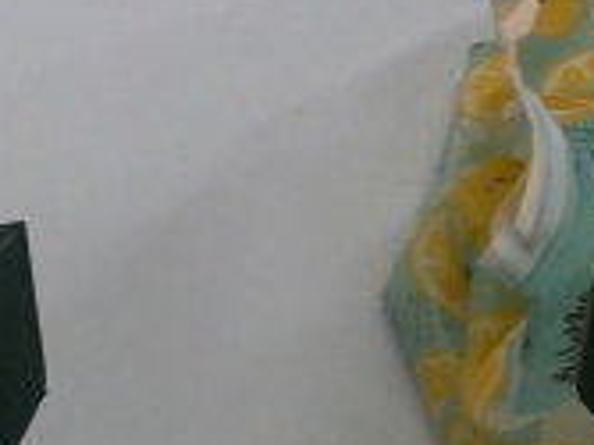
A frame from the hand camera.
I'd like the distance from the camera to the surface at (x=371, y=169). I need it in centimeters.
It's 27.9 cm away.
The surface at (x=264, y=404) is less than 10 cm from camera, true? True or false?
False.
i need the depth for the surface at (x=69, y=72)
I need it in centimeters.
Around 30.5 cm.
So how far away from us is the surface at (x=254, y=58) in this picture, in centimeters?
The surface at (x=254, y=58) sits about 31.2 cm away.
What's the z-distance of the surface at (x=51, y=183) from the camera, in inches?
Its depth is about 10.7 in.
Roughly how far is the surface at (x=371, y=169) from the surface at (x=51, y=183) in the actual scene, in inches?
Best guess: 4.5 in.
